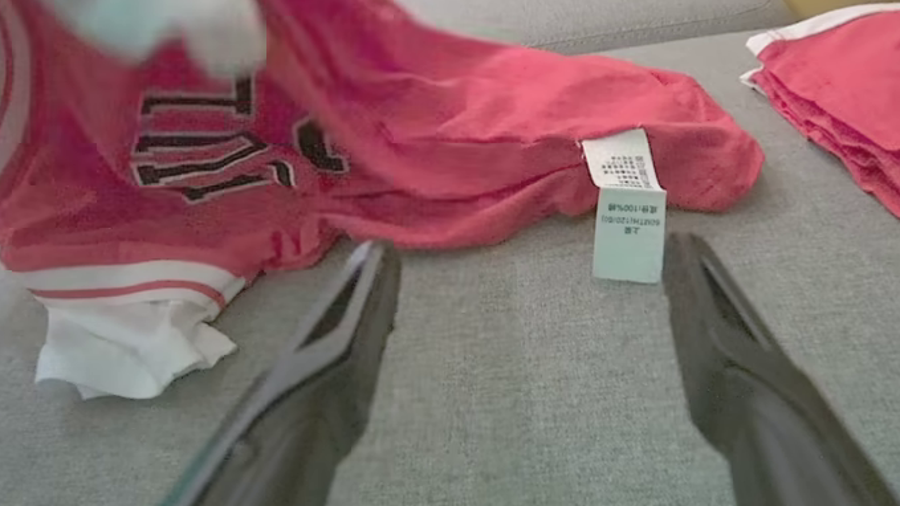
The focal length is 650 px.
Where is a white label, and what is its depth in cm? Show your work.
Location: (618, 155)
Edge pixels: (621, 134), (633, 280)
Span in pixels = sqrt((633 - 621)**2 + (280 - 134)**2) = 146 px
True span ~ 5.7 cm
Distance = focal length * true span / span in pixels = 650 * 5.7 / 146 = 25.4 cm
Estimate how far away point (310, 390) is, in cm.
7.9
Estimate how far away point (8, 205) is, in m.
0.246
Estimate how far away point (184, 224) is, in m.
0.267
